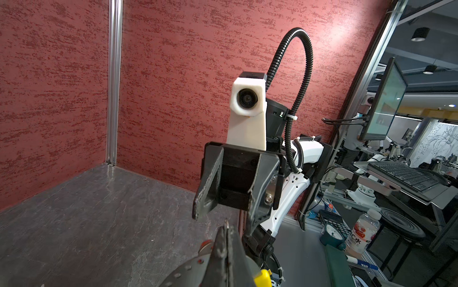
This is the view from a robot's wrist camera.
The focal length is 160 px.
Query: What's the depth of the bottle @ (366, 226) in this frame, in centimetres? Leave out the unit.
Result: 64.1
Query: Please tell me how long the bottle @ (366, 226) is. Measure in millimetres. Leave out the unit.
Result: 197
